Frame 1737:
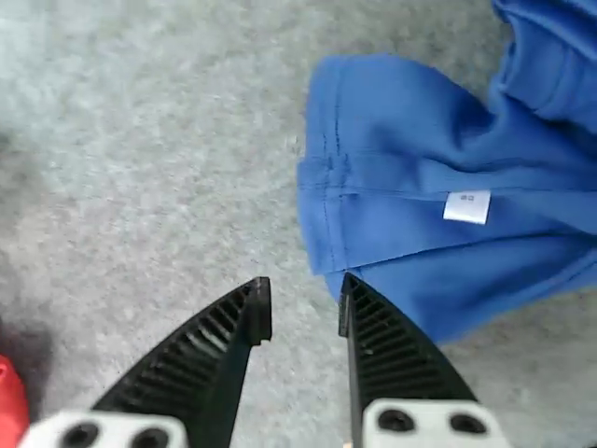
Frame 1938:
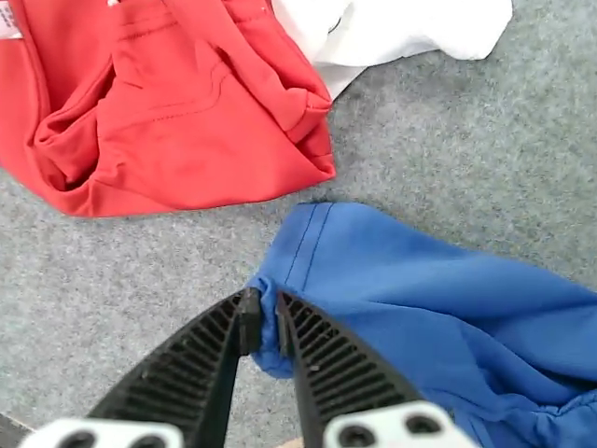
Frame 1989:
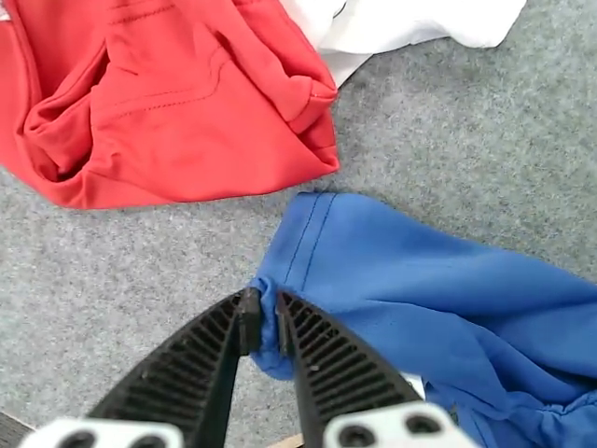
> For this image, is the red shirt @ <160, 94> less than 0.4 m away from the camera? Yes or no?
Yes.
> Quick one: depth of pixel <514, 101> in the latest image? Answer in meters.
0.218 m.
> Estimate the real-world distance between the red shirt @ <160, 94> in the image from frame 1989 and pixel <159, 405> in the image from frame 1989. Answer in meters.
0.166 m.
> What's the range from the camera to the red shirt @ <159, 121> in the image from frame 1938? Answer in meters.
0.220 m.
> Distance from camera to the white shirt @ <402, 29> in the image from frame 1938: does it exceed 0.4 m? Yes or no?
No.
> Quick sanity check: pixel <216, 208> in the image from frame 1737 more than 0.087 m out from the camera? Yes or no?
Yes.
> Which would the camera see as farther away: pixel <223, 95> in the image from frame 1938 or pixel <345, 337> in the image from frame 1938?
Pixel <223, 95> in the image from frame 1938.
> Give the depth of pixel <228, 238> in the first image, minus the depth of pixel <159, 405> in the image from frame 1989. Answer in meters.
0.123 m.
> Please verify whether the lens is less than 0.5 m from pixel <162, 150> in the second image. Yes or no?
Yes.
